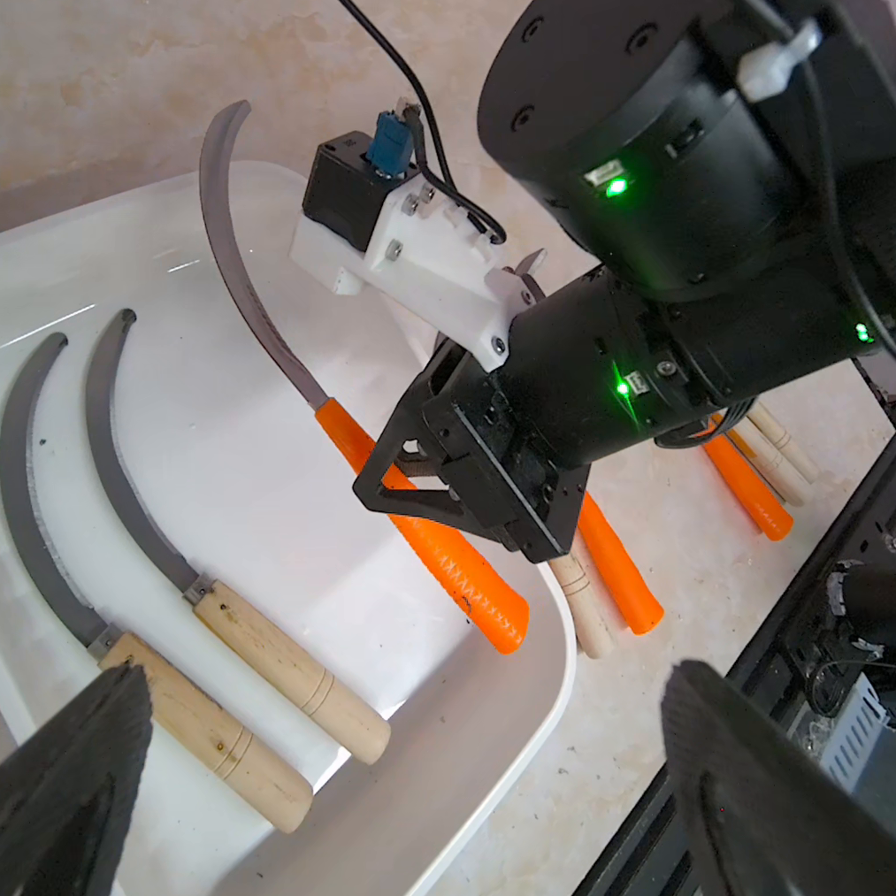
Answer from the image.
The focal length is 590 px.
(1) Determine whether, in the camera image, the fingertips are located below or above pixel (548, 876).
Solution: Above.
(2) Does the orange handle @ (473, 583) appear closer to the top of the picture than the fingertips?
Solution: Yes.
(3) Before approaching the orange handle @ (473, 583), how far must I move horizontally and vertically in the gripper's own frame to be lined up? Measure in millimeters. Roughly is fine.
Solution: Right 35 millimetres and down 123 millimetres.
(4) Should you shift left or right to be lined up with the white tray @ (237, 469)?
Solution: Left.
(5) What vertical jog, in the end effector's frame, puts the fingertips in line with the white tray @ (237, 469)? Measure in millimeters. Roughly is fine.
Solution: Down 131 millimetres.
